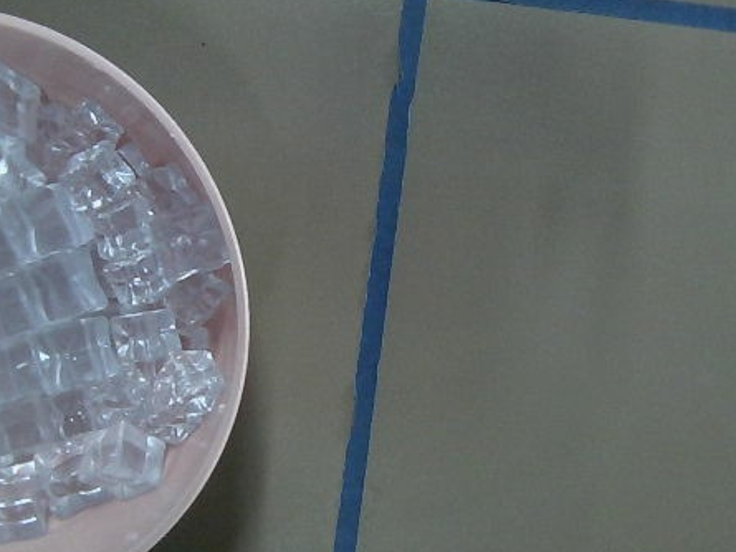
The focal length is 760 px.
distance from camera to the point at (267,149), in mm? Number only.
342

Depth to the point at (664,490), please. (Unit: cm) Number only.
34.8

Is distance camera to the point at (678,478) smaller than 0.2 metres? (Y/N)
N.

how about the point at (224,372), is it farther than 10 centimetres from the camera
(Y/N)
Y.

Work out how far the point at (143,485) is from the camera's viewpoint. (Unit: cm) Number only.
29.7

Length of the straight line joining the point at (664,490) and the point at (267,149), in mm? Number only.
238

